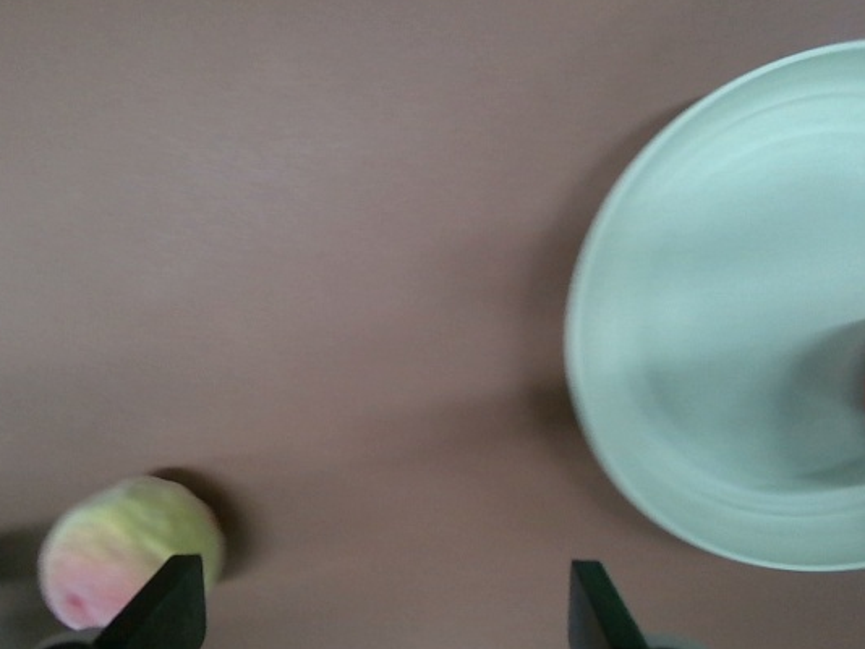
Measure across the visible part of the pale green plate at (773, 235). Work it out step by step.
Actual size ≈ 21.7 cm
Opposite edges: (757, 70), (757, 564)
Apparent size = 564 - 70 = 494 px
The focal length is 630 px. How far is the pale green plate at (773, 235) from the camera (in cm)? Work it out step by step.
Distance from the camera = focal length * actual size / apparent size = 630 * 21.7 / 494 = 27.7 cm
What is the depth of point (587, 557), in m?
0.324
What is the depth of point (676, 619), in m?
0.327
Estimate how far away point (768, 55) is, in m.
0.263
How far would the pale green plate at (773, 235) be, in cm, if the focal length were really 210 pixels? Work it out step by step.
Distance from the camera = focal length * actual size / apparent size = 210 * 21.7 / 494 = 9.2 cm
